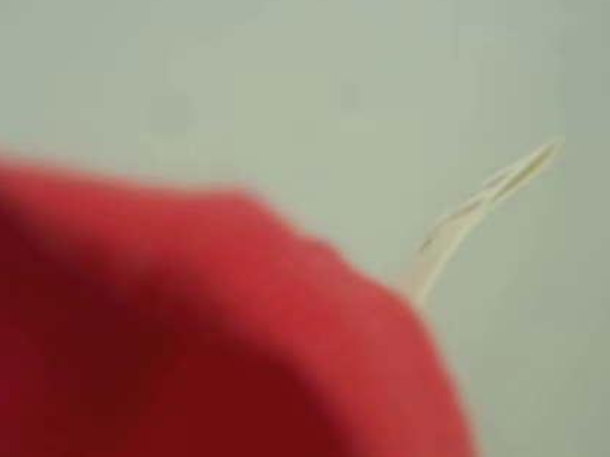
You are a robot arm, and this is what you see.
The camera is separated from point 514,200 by 497 millimeters.
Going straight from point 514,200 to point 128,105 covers 261 millimeters.
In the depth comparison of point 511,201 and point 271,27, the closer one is point 271,27.
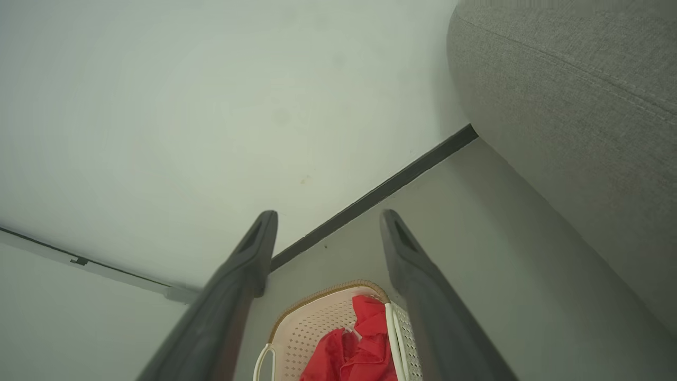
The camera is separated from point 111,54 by 392 millimeters.
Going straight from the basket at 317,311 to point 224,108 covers 435 millimeters.
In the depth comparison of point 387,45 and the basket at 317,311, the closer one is point 387,45.
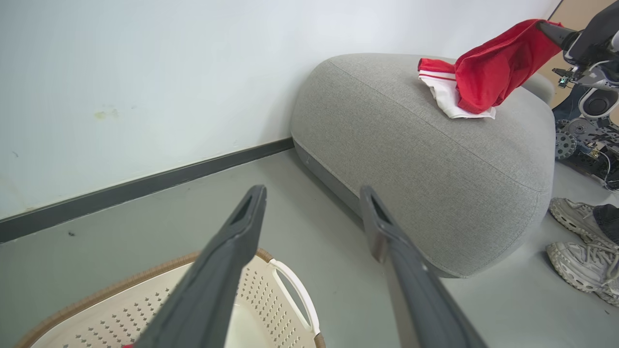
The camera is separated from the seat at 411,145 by 420 millimeters.
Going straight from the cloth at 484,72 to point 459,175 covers 188 millimeters.
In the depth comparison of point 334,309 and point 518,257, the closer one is point 334,309.
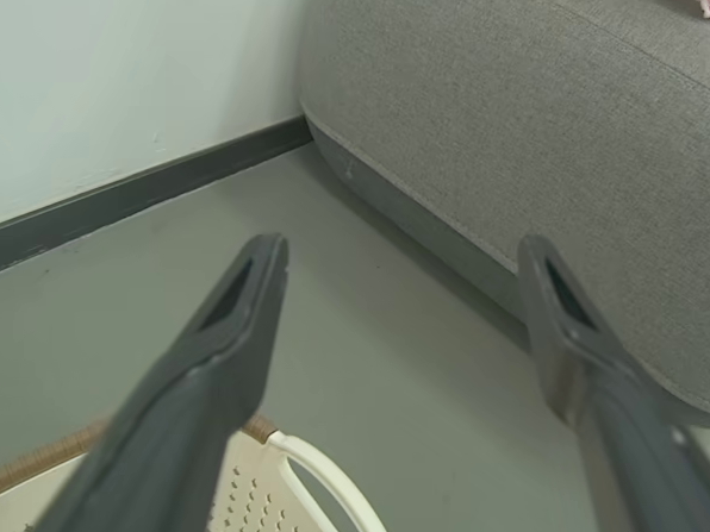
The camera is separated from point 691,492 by 63 millimeters.
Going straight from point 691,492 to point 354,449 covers 438 millimeters.
